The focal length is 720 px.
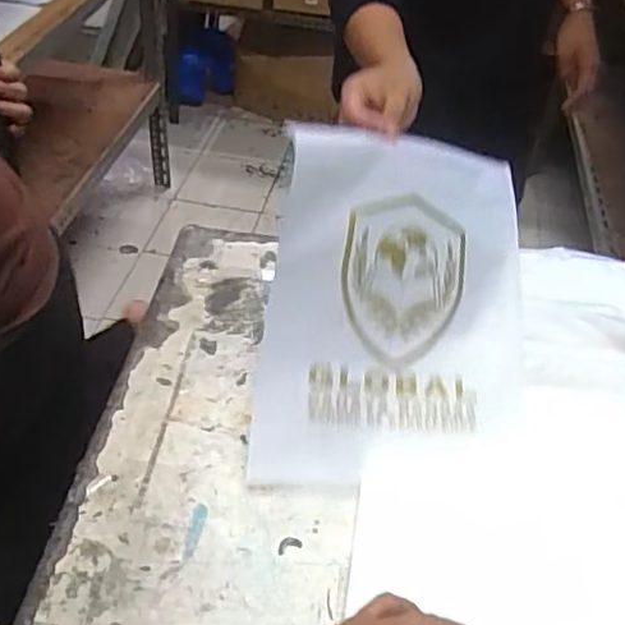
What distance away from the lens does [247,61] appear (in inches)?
104.58

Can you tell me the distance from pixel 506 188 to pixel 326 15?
1796mm

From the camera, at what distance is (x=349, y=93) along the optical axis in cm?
72.7

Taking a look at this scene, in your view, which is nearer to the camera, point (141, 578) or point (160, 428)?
point (141, 578)

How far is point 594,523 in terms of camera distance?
639 millimetres

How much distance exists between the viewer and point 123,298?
2.046 metres

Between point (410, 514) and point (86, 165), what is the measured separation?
4.471 feet

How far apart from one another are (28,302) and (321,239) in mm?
266

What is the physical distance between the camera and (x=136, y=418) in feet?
2.306

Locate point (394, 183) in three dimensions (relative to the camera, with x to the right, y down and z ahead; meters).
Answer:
(0.079, -0.125, 0.703)

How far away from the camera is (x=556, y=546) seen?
62.5cm

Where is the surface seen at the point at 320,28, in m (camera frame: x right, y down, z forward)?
(0.026, -0.957, 2.451)

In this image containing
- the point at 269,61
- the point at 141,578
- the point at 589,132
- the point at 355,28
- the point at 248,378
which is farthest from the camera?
the point at 269,61

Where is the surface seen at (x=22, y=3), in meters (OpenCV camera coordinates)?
(-0.585, -0.623, 1.460)

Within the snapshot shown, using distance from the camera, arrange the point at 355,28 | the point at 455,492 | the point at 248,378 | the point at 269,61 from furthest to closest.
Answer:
1. the point at 269,61
2. the point at 355,28
3. the point at 248,378
4. the point at 455,492

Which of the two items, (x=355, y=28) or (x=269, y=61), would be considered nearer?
(x=355, y=28)

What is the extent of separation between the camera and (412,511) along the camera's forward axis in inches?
25.13

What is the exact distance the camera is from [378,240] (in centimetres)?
69.6

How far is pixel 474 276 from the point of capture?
737 mm

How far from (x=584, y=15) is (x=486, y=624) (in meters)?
0.998

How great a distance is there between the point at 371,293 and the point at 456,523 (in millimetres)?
223

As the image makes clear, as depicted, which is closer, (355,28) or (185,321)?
(185,321)

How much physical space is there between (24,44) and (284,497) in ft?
4.085
